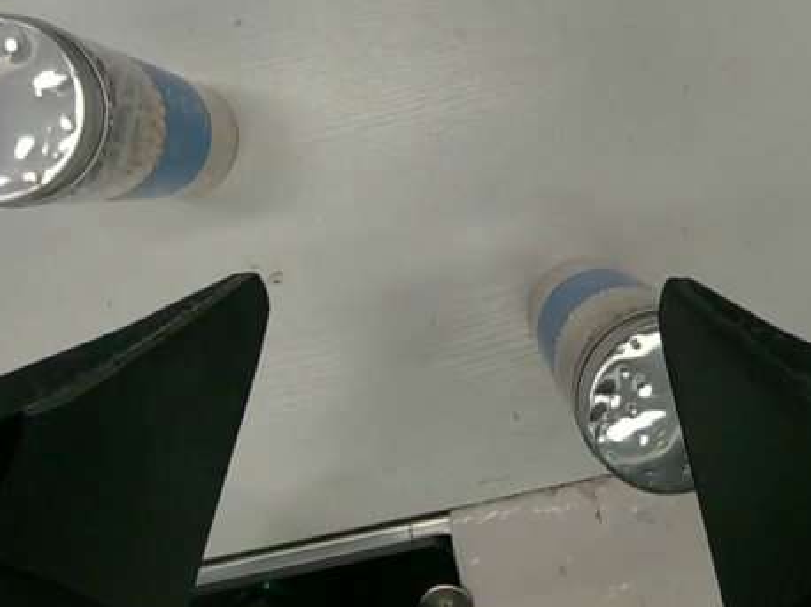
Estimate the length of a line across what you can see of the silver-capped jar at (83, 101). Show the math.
Physical size ≈ 5.1 cm
Edge pixels: (83, 39), (83, 197)
Size in the image = 197 - 39 = 158 px
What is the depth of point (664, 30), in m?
0.350
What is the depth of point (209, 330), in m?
0.121
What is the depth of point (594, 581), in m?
0.368
